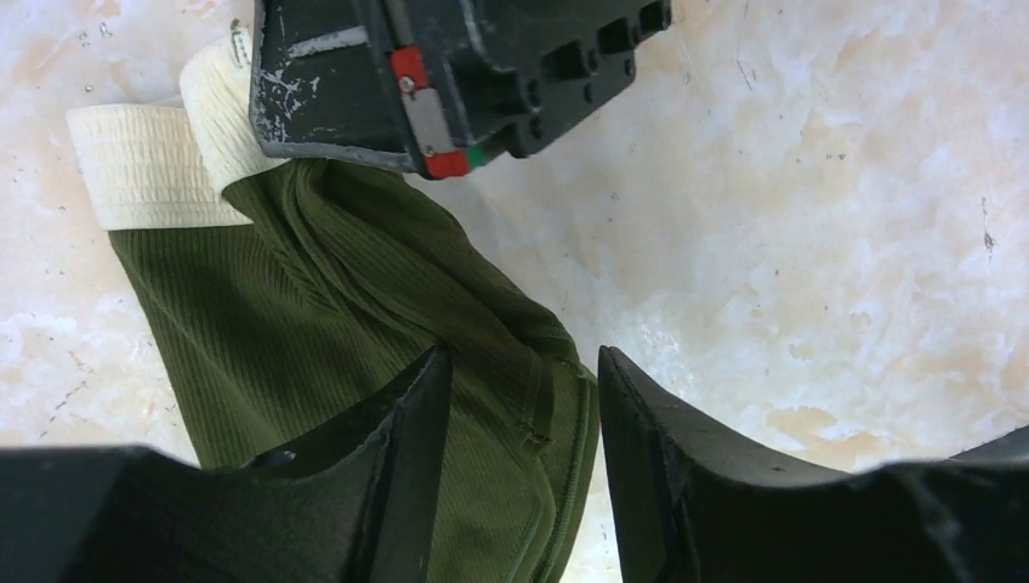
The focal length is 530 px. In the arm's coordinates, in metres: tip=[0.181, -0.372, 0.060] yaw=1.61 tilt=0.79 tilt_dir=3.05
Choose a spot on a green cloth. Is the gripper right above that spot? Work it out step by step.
Green cloth: at (301, 300)
Where the gripper would land: (518, 352)
Offset right in the image ≈ -0.067 m
Offset up in the image ≈ 0.015 m
Image right, in the arm's axes = (cos(yaw), sin(yaw)) = (cos(1.61), sin(1.61)) = (-0.039, 0.999)
Image up, in the arm's axes = (-sin(yaw), cos(yaw)) = (-0.999, -0.039)
Move = offset right · image right + offset up · image up = -0.067 · (-0.039, 0.999) + 0.015 · (-0.999, -0.039) = (-0.012, -0.068) m
Target = tip + move = (0.181, -0.372) + (-0.012, -0.068) = (0.169, -0.440) m
Length of the move = √((-0.012)² + (-0.068)²) = 0.069 m
Lined up (within 0.02 m)? 0.069 ≥ 0.02, so no
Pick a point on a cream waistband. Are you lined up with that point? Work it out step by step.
Cream waistband: at (161, 154)
Where the gripper would land: (518, 352)
Offset right in the image ≈ -0.107 m
Offset up in the image ≈ 0.059 m
Image right, in the arm's axes = (cos(yaw), sin(yaw)) = (cos(1.61), sin(1.61)) = (-0.039, 0.999)
Image up, in the arm's axes = (-sin(yaw), cos(yaw)) = (-0.999, -0.039)
Move = offset right · image right + offset up · image up = -0.107 · (-0.039, 0.999) + 0.059 · (-0.999, -0.039) = (-0.055, -0.109) m
Target = tip + move = (0.181, -0.372) + (-0.055, -0.109) = (0.126, -0.481) m
Length of the move = √((-0.055)² + (-0.109)²) = 0.122 m
Lined up (within 0.02 m)? 0.122 ≥ 0.02, so no
